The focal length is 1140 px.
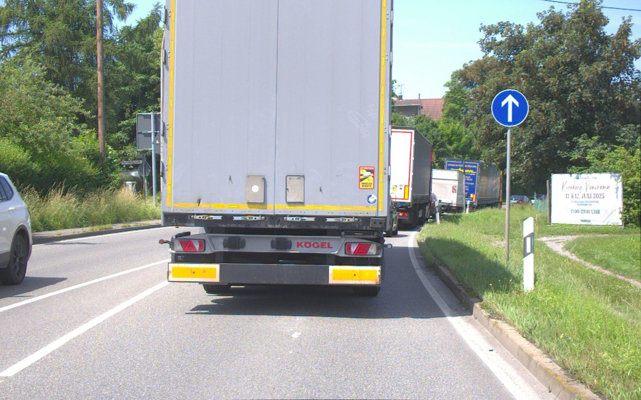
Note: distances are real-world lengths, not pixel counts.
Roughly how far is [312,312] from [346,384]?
4.78 metres

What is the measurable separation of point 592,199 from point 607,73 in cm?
552

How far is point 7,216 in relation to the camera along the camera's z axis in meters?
15.4

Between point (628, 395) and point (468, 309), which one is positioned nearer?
point (628, 395)

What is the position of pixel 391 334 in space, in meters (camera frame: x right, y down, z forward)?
(0.75, 1.43, 11.90)

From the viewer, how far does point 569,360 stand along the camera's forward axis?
28.5ft

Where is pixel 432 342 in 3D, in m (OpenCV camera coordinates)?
(1.10, 1.41, 11.06)

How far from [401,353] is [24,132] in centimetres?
2533

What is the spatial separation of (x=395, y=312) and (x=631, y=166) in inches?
1055

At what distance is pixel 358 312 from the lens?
13.1m

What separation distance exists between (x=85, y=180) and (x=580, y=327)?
29.1 meters

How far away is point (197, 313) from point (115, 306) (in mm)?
1149

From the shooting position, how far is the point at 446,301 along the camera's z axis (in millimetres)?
15066

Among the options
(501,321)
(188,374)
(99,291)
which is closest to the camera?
(188,374)

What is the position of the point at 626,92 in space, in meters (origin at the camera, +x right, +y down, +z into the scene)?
(11.48, -3.83, 42.68)

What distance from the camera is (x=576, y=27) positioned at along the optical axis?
45514 millimetres

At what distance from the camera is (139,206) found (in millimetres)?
38943

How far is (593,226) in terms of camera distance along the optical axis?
1515 inches

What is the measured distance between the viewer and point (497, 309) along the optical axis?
41.5 feet

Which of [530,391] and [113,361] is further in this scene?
[113,361]

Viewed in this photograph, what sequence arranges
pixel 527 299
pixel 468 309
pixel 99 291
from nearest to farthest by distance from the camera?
pixel 527 299
pixel 468 309
pixel 99 291

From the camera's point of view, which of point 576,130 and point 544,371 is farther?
point 576,130

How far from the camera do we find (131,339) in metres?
11.0
